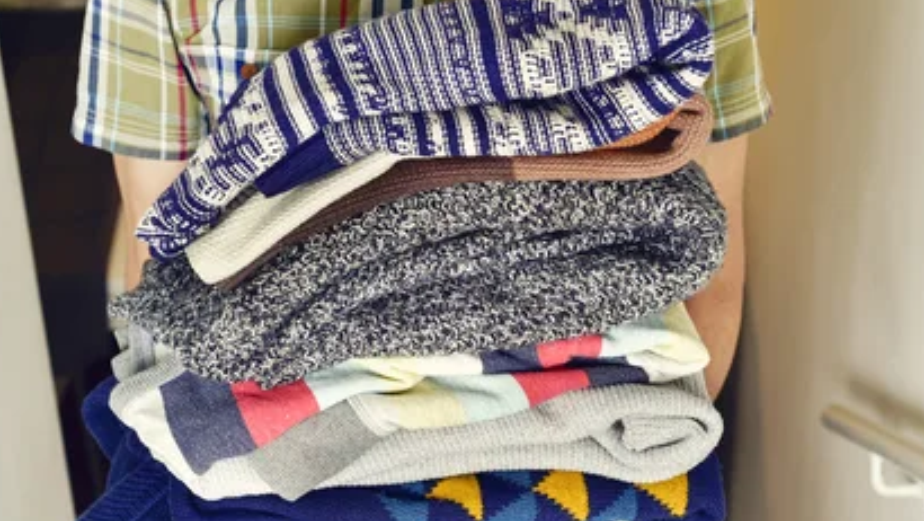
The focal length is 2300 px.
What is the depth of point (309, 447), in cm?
135.6
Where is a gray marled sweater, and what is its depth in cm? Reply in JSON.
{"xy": [447, 276], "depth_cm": 132.1}
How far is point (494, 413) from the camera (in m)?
1.354
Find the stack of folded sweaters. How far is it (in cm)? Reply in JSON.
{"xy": [420, 325], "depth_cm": 132.2}
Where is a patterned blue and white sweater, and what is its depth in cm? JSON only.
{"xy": [445, 91], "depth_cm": 125.9}
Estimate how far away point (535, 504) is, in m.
1.402
